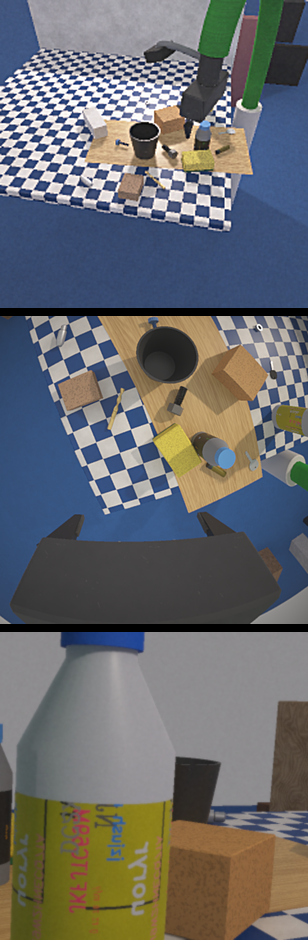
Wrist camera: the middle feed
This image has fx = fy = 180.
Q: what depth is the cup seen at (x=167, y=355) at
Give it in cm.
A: 28.6 cm
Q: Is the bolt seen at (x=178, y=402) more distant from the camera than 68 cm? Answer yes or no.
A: no
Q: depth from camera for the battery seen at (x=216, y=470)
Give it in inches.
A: 14.4 in
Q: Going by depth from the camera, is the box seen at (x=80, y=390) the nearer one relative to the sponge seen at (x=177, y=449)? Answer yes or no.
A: yes
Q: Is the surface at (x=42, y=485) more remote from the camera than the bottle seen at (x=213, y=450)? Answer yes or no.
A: yes
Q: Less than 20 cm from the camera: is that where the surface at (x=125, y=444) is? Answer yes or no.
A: no
